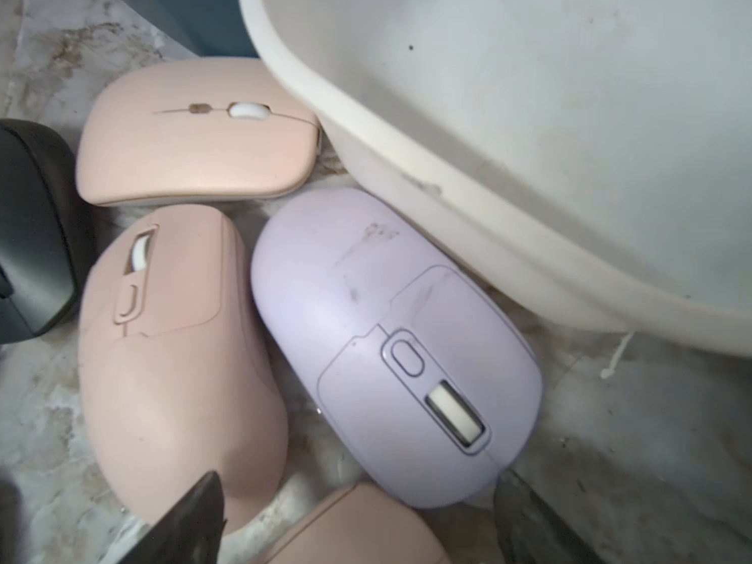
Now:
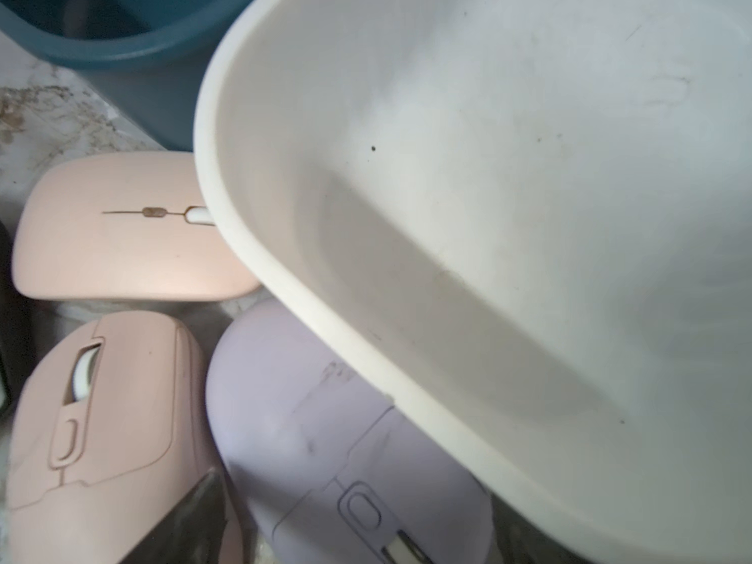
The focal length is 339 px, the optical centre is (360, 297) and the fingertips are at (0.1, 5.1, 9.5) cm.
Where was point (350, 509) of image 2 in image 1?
[393, 355]
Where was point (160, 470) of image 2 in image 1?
[210, 331]
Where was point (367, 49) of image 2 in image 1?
out of view
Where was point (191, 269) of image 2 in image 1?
[235, 164]
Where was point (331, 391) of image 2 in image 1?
[373, 247]
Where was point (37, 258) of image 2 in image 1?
[97, 163]
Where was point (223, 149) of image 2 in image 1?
out of view
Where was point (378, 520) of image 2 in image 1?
[421, 367]
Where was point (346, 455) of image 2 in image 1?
[388, 304]
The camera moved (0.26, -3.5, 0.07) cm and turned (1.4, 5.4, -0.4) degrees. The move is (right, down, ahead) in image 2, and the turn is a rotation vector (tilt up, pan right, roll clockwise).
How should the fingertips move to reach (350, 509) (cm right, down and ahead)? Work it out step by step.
Same point in image 1: (393, 355)
Lens distortion: small
With the camera's turn undone = (393, 355) rotated by (-1.4, -5.4, 0.4) degrees = (361, 363)
Parallax in y = 363 - 509 = -146 px
Pixels from centre = 363 - 297 = 66 px
Depth = (focal length * move down - pixels from centre * move ahead) / parallax = (339 * (-3.5) - 66 * 0.07) / (-146) = (-1186.5 - 4.62) / (-146) = -1191.12 / (-146) = 8.2 cm
Right of the camera ~ -0.2 cm
Down from the camera ~ 4.8 cm
Offset = (right, down, depth) - fingertips = (-0.2, 4.8, 8.2) - (0.1, 5.1, 9.5) = (-0.3, -0.3, -1.3) cm
Would the fingertips close on that exact spot? yes
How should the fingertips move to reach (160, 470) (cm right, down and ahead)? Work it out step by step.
Same point in image 1: (210, 331)
Lens distortion: small
With the camera's turn undone = (210, 331) rotated by (-1.4, -5.4, 0.4) degrees = (169, 340)
Parallax in y = 340 - 470 = -130 px
Pixels from centre = 340 - 297 = 43 px
Depth = (focal length * move down - pixels from centre * move ahead) / parallax = (339 * (-3.5) - 43 * 0.07) / (-130) = (-1186.5 - 3.01) / (-130) = -1189.51 / (-130) = 9.2 cm
Right of the camera ~ -5.4 cm
Down from the camera ~ 4.4 cm
Offset = (right, down, depth) - fingertips = (-5.4, 4.4, 9.2) - (0.1, 5.1, 9.5) = (-5.5, -0.7, -0.3) cm
Would the fingertips close on that exact spot? no
